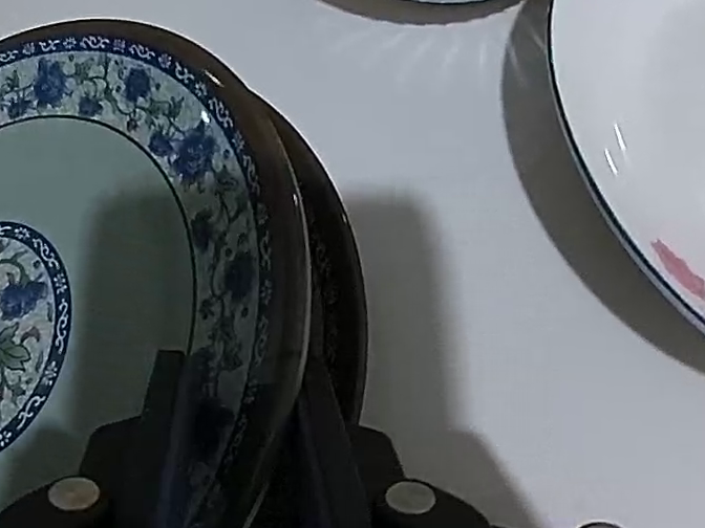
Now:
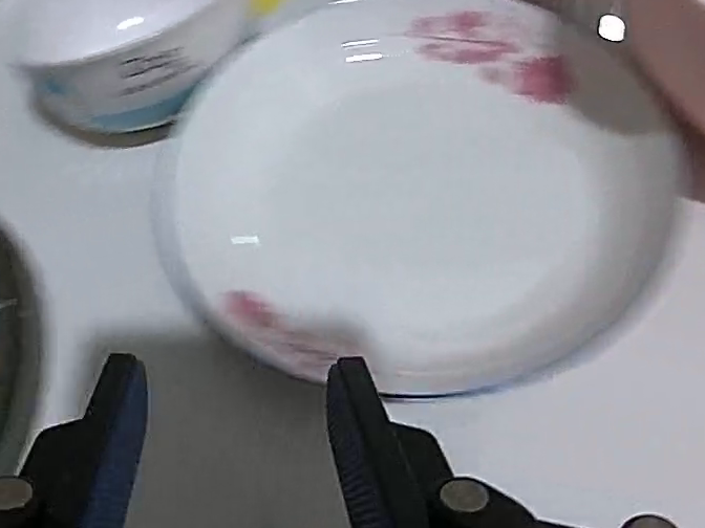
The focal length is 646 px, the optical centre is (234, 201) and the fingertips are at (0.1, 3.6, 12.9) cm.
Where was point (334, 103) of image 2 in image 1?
[694, 6]
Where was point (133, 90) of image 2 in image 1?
out of view
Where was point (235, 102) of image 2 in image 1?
out of view
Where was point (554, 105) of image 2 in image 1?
out of view
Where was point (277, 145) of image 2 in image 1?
[640, 46]
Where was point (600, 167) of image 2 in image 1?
out of view
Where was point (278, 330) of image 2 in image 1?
out of view
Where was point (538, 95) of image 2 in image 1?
out of view
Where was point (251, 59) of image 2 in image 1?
out of view
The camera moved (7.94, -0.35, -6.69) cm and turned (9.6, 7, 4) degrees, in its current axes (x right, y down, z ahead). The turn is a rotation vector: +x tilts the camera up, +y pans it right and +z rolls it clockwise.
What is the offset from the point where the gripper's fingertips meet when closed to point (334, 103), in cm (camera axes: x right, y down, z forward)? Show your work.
Match in image 1: (694, 6)
Lens distortion: too large to triangulate
Depth ~ 25.1 cm
Right of the camera = (x - centre x) * depth / focal length = (334 - 234) * 25.1 / 646 = 3.9 cm
Down from the camera = (y - centre y) * depth / focal length = (103 - 201) * 25.1 / 646 = -3.8 cm
Offset = (right, down, depth) - fingertips = (3.9, -3.8, 25.1) - (0.1, 3.6, 12.9) = (3.8, -7.4, 12.2) cm
If I closed now, would that point be between the fingertips? no
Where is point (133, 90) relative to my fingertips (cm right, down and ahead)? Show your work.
Match in image 1: out of view, so can't triangulate
Depth ~ 23.2 cm
Right of the camera = (x - centre x) * depth / focal length = (133 - 234) * 23.2 / 646 = -3.6 cm
Down from the camera = (y - centre y) * depth / focal length = (90 - 201) * 23.2 / 646 = -4.0 cm
Offset = (right, down, depth) - fingertips = (-3.6, -4.0, 23.2) - (0.1, 3.6, 12.9) = (-3.7, -7.6, 10.3) cm
If I closed now, would that point be between the fingertips? no
